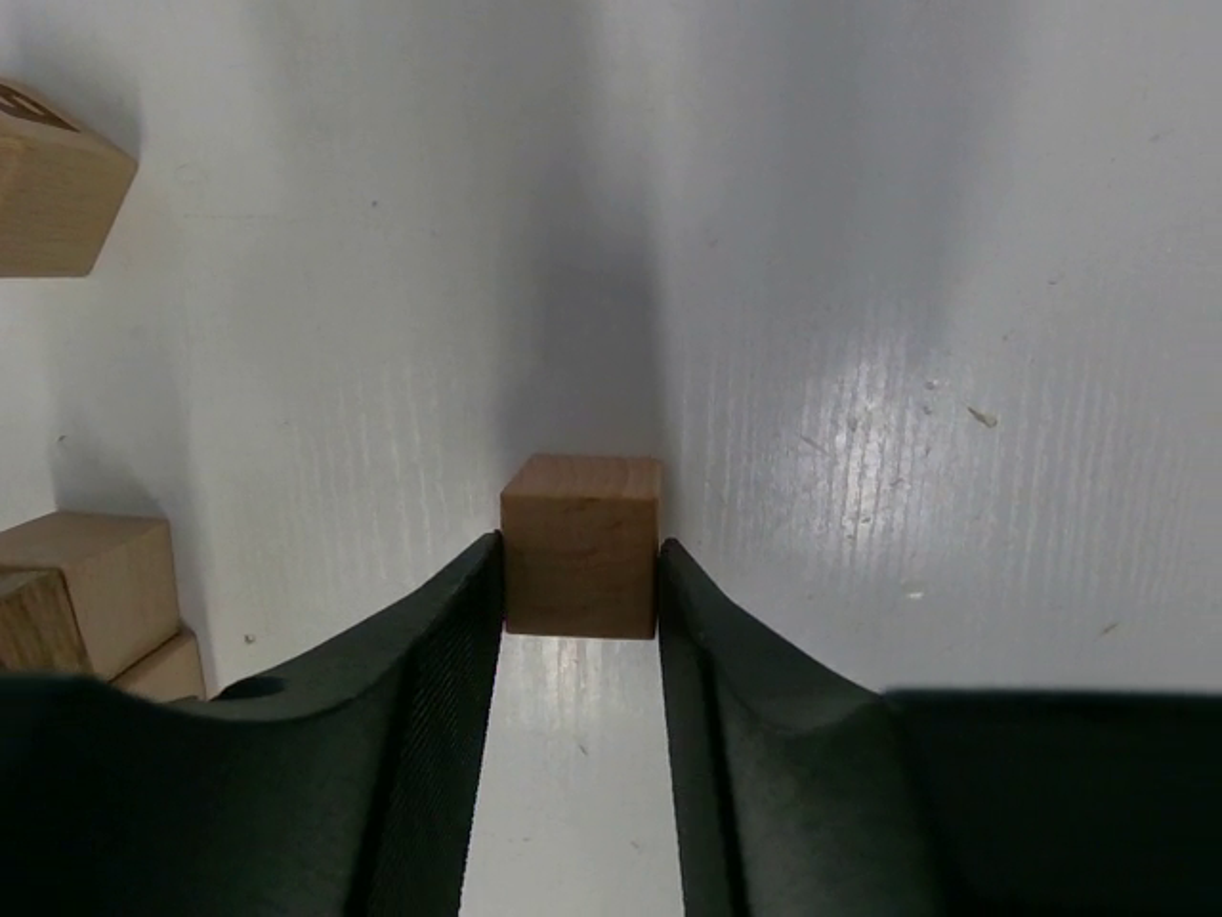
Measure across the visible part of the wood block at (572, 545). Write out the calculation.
Physical size ~ 2.9 cm
Endpoints: (505, 543), (657, 549)
Size in the image = sqrt((657 - 505)**2 + (549 - 543)**2) = 152 px
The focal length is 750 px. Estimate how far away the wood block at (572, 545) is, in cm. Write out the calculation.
Depth = focal length * physical size / size in the image = 750 * 2.9 / 152 = 14.3 cm
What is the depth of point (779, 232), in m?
0.15
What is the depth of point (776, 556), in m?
0.17
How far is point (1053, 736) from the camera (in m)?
0.03
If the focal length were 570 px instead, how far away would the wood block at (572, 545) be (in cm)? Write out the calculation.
Depth = focal length * physical size / size in the image = 570 * 2.9 / 152 = 10.9 cm
